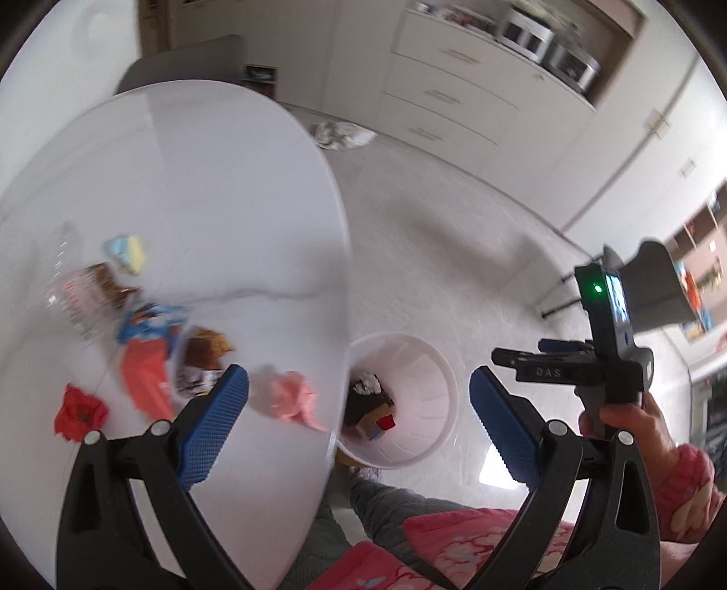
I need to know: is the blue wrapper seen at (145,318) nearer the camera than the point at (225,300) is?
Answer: yes
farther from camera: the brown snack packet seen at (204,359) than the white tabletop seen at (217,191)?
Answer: no
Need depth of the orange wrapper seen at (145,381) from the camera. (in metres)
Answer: 0.156 metres or so.
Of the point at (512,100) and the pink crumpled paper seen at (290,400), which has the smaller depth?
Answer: The pink crumpled paper seen at (290,400) is nearer the lens.
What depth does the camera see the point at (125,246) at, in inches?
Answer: Approximately 8.6 inches.
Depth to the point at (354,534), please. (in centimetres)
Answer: Estimated at 70.5 centimetres.
